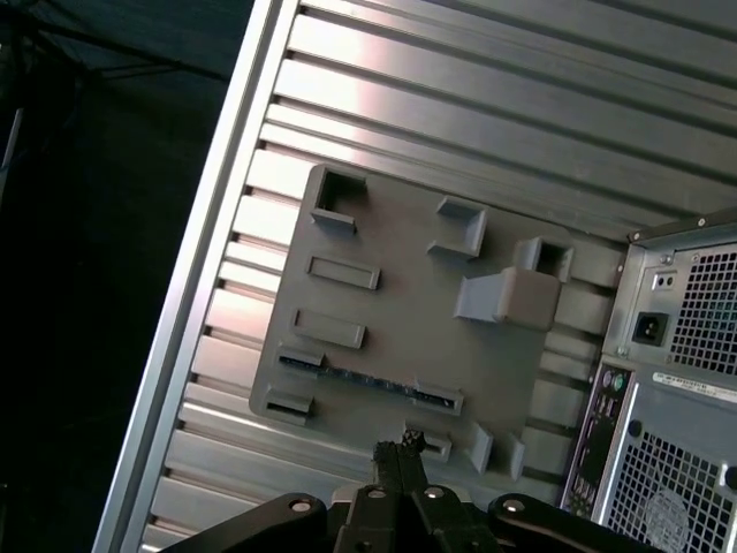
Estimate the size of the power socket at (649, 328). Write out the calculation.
Real size ~ 2.3 cm
Endpoints: (647, 343), (653, 312)
Size in pixels = sqrt((653 - 647)**2 + (343 - 312)**2) = 32 px
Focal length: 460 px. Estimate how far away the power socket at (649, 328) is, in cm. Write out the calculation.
Distance = focal length * real size / size in pixels = 460 * 2.3 / 32 = 33.1 cm
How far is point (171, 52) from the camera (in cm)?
124.2
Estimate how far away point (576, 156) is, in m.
0.377
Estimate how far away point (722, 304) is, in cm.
27.5
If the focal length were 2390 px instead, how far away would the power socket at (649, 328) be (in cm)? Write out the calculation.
Distance = focal length * real size / size in pixels = 2390 * 2.3 / 32 = 171.8 cm
